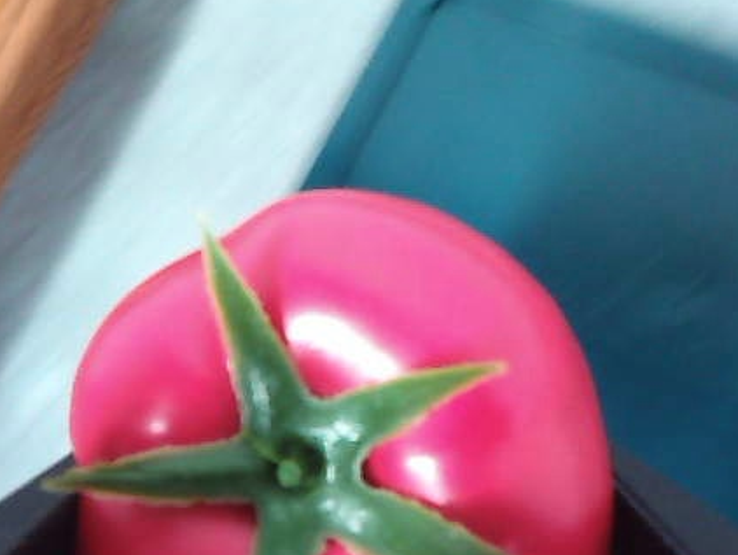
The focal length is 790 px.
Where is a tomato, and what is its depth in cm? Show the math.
Location: (375, 288)
Edge pixels: (74, 440), (605, 440)
Size in pixels = 605 - 74 = 531 px
Real size ≈ 5.9 cm
Distance from the camera = focal length × real size / size in pixels = 790 × 5.9 / 531 = 8.8 cm
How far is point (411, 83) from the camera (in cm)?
28.2
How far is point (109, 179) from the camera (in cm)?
30.4
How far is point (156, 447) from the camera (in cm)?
8.3
